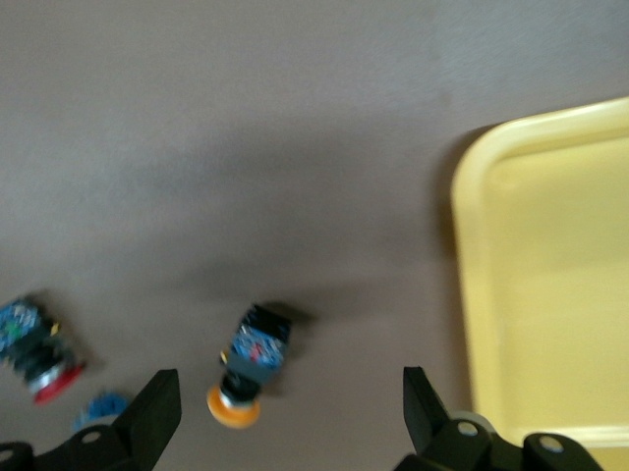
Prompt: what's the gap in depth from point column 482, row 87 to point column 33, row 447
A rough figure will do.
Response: Approx. 15 cm.

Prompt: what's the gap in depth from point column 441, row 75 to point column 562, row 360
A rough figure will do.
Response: Approx. 4 cm.

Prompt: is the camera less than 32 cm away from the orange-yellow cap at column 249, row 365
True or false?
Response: True.

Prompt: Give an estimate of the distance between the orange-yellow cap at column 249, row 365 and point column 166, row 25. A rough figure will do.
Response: Approx. 22 cm.

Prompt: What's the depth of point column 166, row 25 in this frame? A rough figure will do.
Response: Approx. 23 cm.

